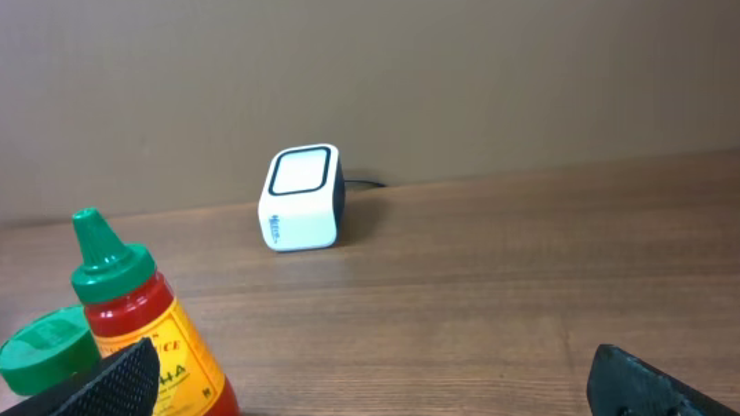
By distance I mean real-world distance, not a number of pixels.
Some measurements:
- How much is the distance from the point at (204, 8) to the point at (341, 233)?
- Approx. 33.1 cm.
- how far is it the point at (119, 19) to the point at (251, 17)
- Approx. 18.3 cm.
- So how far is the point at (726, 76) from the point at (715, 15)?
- Approx. 7.4 cm.
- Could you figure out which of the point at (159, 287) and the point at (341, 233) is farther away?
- The point at (341, 233).
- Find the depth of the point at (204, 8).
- Approx. 55.8 cm.
